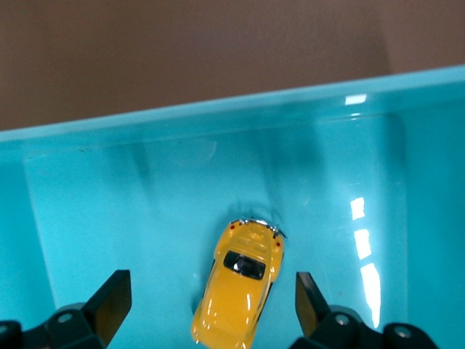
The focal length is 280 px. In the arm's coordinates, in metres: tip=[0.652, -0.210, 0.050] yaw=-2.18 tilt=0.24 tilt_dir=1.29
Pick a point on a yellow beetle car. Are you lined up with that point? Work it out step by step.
Yellow beetle car: at (249, 251)
Where the gripper would land: (224, 260)
Error right in the picture ≈ 0.016 m
Error up in the picture ≈ 0.006 m
Picture right, in the arm's axes = (cos(yaw), sin(yaw)) = (cos(-2.18), sin(-2.18)) = (-0.572, -0.820)
Picture up, in the arm's axes = (-sin(yaw), cos(yaw)) = (0.820, -0.572)
Move = error right × picture right + error up × picture up = 0.016 × (-0.572, -0.820) + 0.006 × (0.820, -0.572) = (-0.004, -0.017) m
New position = tip + move = (0.652, -0.210) + (-0.004, -0.017) = (0.648, -0.227) m
Distance to move = √((-0.004)² + (-0.017)²) = 0.017 m
Lined up (within 0.02 m)? 0.017 < 0.02, so yes
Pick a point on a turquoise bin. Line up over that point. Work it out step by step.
Turquoise bin: at (352, 165)
Where the gripper would land: (224, 260)
Error right in the picture ≈ 0.080 m
Error up in the picture ≈ 0.061 m
Picture right, in the arm's axes = (cos(yaw), sin(yaw)) = (cos(-2.18), sin(-2.18)) = (-0.572, -0.820)
Picture up, in the arm's axes = (-sin(yaw), cos(yaw)) = (0.820, -0.572)
Move = error right × picture right + error up × picture up = 0.080 × (-0.572, -0.820) + 0.061 × (0.820, -0.572) = (0.004, -0.100) m
New position = tip + move = (0.652, -0.210) + (0.004, -0.100) = (0.656, -0.310) m
Distance to move = √(0.004² + (-0.100)²) = 0.100 m
Lined up already (within 0.02 m)? 0.100 ≥ 0.02, so no
